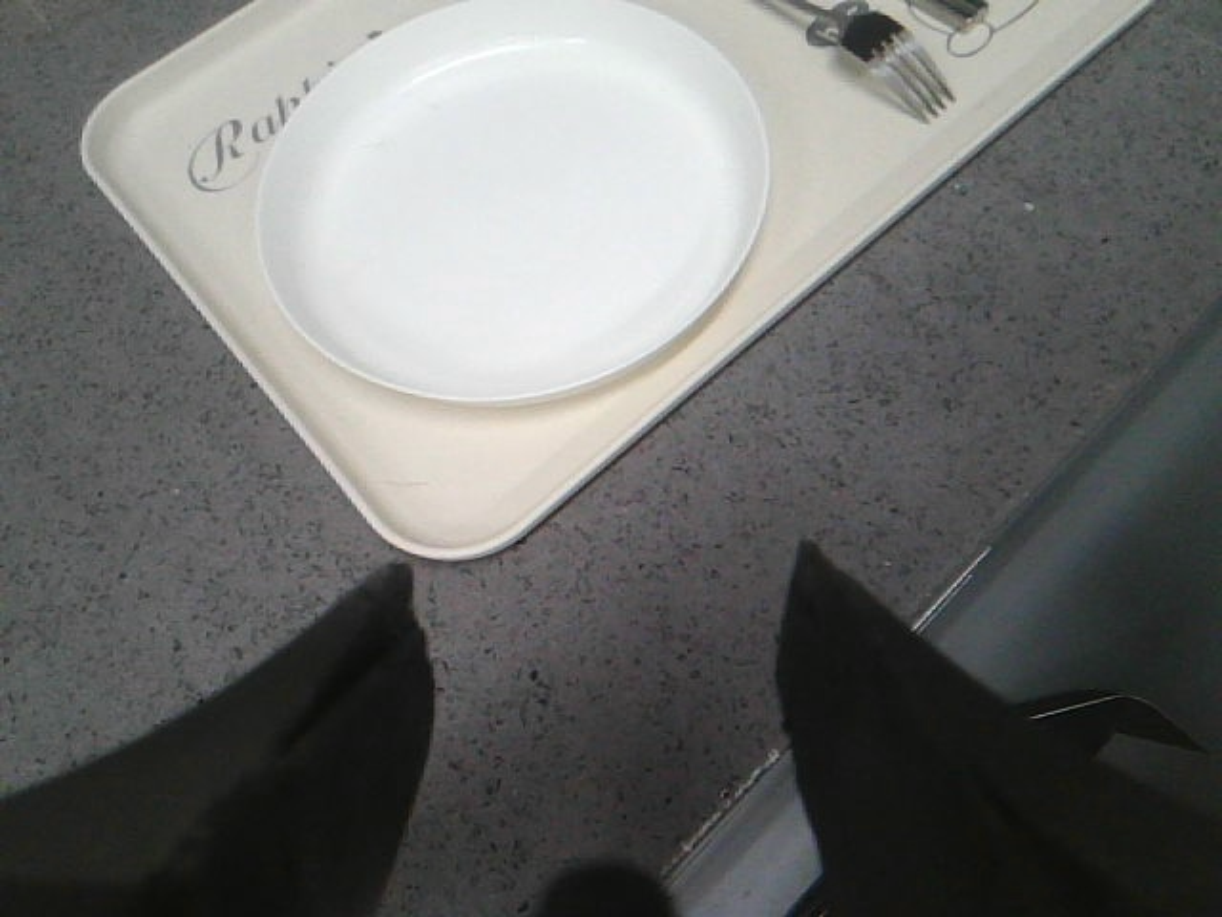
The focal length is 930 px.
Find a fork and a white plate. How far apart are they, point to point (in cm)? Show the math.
Fork: at (871, 37), depth ≈ 34.9 cm
White plate: at (516, 195), depth ≈ 35.0 cm
Difference in the image plane ≈ 14.4 cm
Depth difference = 35.0 − 34.9 = 0.1 cm
Distance = √(difference in the image plane² + depth difference²) = √(14.4² + 0.1²) = 14.4 cm
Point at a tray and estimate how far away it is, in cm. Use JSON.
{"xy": [451, 482], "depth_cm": 30.3}
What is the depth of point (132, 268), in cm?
36.0
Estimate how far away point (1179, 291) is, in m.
0.307
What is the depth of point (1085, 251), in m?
0.318
